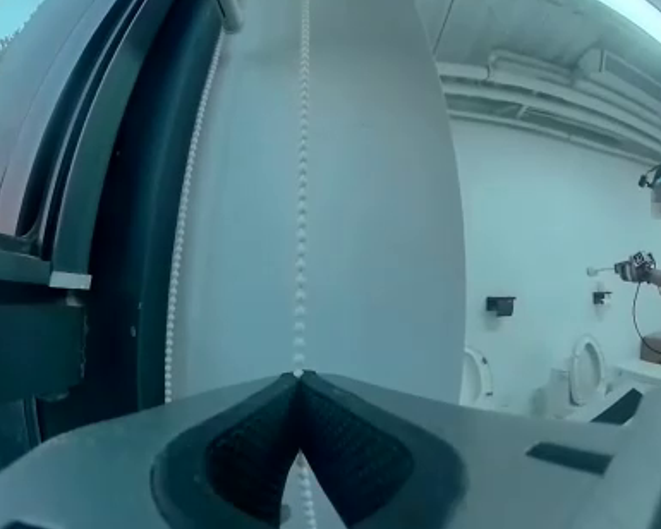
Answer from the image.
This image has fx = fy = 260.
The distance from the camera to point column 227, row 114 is 0.197 m.
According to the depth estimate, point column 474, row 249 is 1.698 m from the camera.
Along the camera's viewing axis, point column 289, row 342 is 0.177 m out.
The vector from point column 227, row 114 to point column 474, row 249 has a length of 1.847 m.
